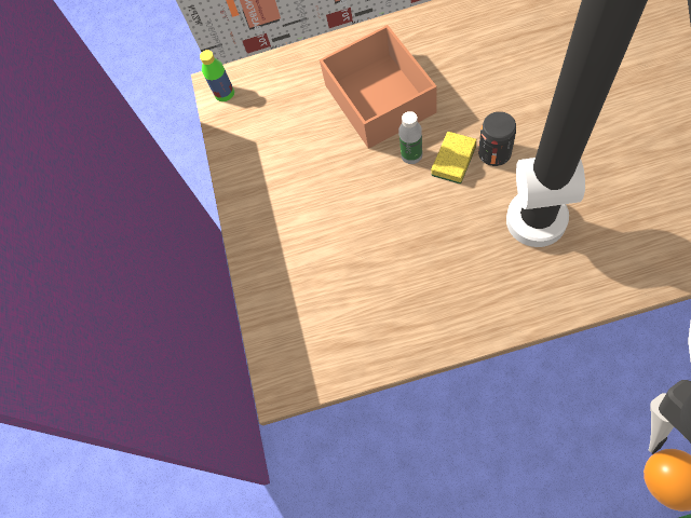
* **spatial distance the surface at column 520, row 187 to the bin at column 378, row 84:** 0.48 m
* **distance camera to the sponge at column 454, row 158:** 1.25 m
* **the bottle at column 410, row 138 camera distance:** 1.21 m
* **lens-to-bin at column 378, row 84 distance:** 1.39 m
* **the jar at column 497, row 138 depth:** 1.17 m
